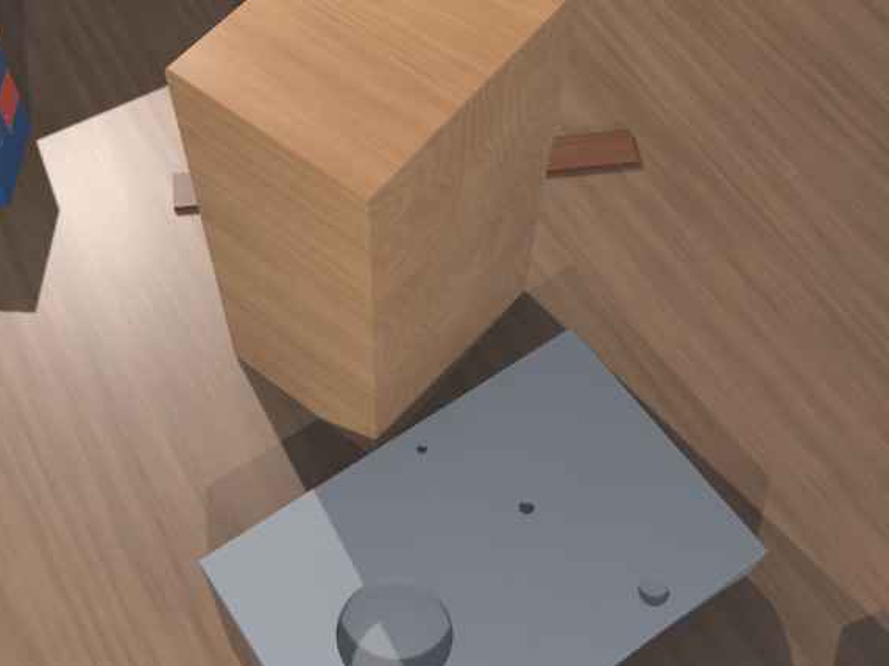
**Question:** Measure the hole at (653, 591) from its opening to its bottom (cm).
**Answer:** 0.3

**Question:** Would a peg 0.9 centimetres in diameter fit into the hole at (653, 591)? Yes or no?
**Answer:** yes

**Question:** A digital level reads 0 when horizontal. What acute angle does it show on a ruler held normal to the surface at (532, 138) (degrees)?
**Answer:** 0

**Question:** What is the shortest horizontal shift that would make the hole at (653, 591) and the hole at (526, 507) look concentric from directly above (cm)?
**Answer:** 6.6

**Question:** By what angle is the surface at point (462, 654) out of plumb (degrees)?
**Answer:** 90

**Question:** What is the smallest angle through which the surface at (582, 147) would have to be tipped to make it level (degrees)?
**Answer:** 0

